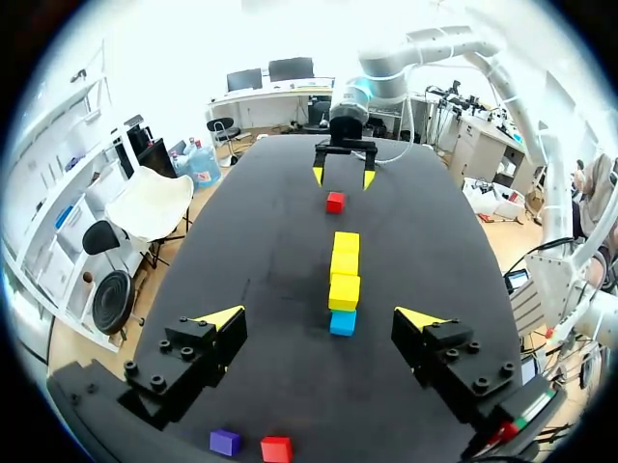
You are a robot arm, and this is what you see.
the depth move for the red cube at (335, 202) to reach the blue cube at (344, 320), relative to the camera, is closer
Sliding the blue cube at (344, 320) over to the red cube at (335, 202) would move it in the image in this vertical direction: up.
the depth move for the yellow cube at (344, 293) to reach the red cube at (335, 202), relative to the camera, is farther
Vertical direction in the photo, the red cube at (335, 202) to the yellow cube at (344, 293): down.
